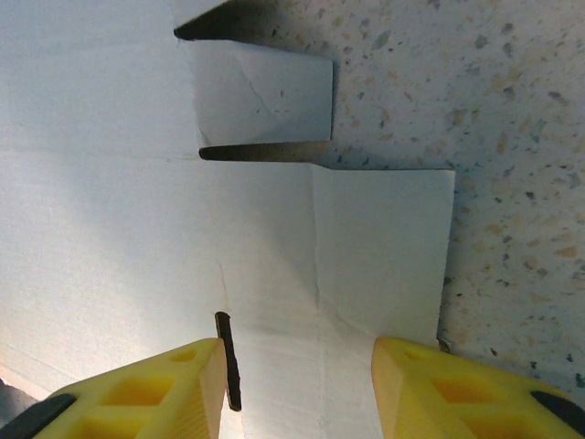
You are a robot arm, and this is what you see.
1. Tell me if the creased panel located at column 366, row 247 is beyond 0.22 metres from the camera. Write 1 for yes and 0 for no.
0
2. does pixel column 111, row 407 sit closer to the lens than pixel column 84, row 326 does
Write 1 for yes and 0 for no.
1
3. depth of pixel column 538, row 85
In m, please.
0.069 metres.
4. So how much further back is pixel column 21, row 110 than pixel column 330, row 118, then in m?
0.035 metres.
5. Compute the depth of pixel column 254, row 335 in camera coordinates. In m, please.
0.114 metres.
